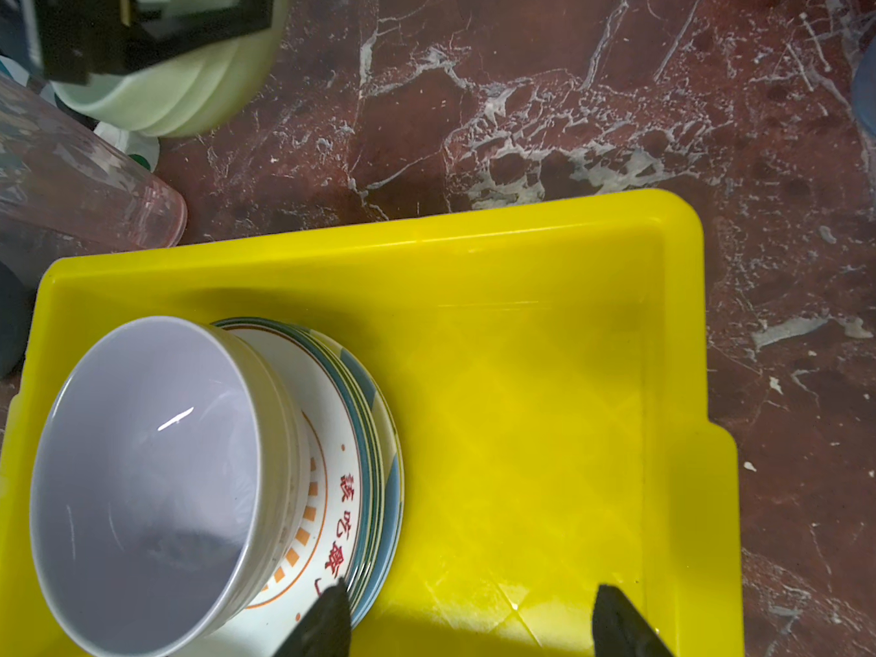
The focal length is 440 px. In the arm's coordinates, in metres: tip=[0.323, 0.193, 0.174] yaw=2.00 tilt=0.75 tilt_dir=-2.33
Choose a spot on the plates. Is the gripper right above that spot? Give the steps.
Plates: pixel (328, 514)
Going straight down, the gripper lands at: (556, 518)
Offset right in the image ≈ -0.125 m
Offset up in the image ≈ 0.001 m
Image right, in the arm's axes = (cos(yaw), sin(yaw)) = (cos(2.00), sin(2.00)) = (-0.416, 0.909)
Image up, in the arm's axes = (-sin(yaw), cos(yaw)) = (-0.909, -0.416)
Move = offset right · image right + offset up · image up = -0.125 · (-0.416, 0.909) + 0.001 · (-0.909, -0.416) = (0.051, -0.114) m
Target = tip + move = (0.323, 0.193) + (0.051, -0.114) = (0.374, 0.079) m
Distance to move = √(0.051² + (-0.114)²) = 0.125 m
Lined up (within 0.02 m)? 0.125 ≥ 0.02, so no
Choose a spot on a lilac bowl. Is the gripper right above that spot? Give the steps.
Lilac bowl: pixel (146, 488)
Going straight down, the gripper lands at: (556, 518)
Offset right in the image ≈ -0.234 m
Offset up in the image ≈ 0.013 m
Image right, in the arm's axes = (cos(yaw), sin(yaw)) = (cos(2.00), sin(2.00)) = (-0.416, 0.909)
Image up, in the arm's axes = (-sin(yaw), cos(yaw)) = (-0.909, -0.416)
Move = offset right · image right + offset up · image up = -0.234 · (-0.416, 0.909) + 0.013 · (-0.909, -0.416) = (0.086, -0.218) m
Target = tip + move = (0.323, 0.193) + (0.086, -0.218) = (0.409, -0.025) m
Distance to move = √(0.086² + (-0.218)²) = 0.234 m
Lined up (within 0.02 m)? 0.234 ≥ 0.02, so no
